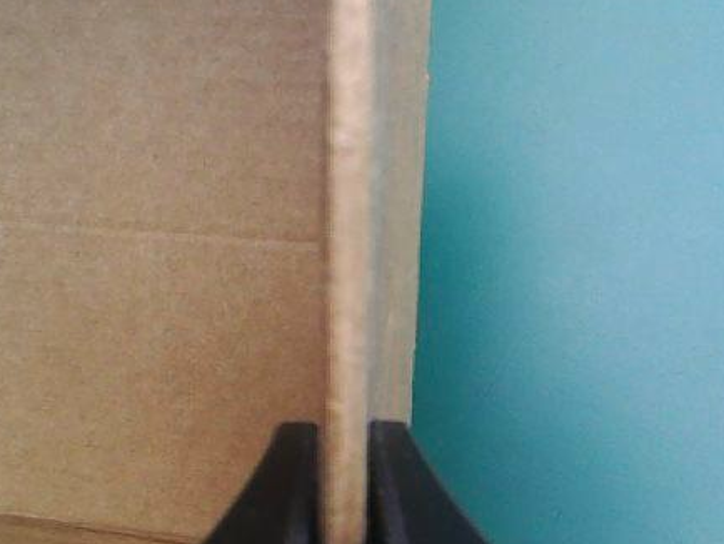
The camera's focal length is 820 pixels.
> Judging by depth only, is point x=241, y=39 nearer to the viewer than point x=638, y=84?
yes
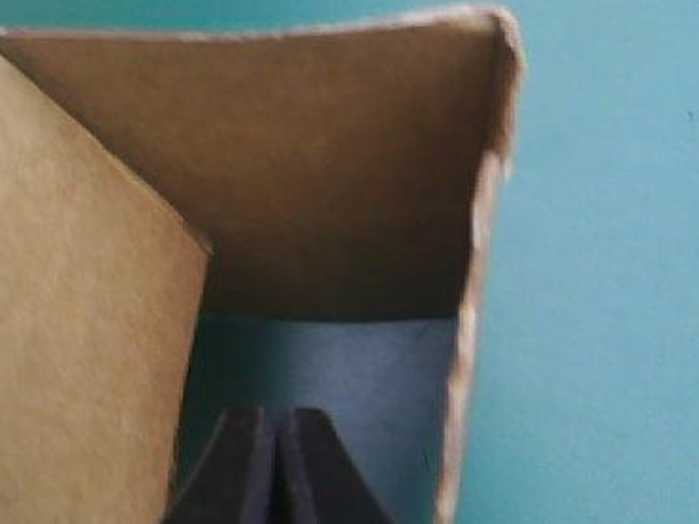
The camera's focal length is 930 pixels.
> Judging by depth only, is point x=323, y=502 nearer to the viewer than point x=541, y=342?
yes
